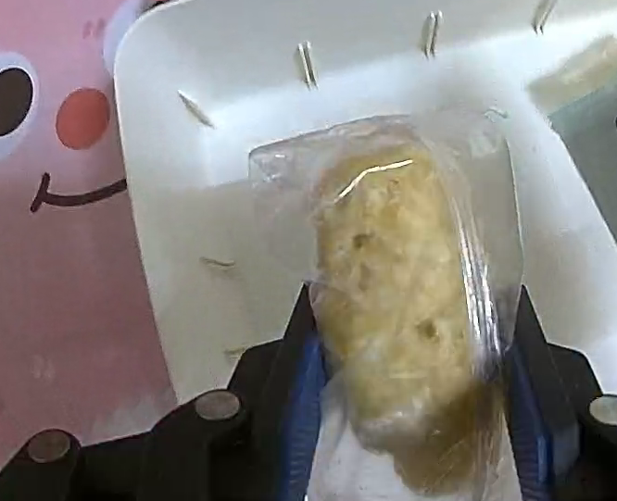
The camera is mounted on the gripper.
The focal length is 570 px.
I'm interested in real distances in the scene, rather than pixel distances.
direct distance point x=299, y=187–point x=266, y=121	17 cm
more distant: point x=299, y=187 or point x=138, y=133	point x=138, y=133
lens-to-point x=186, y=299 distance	20 cm
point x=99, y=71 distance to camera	28 cm
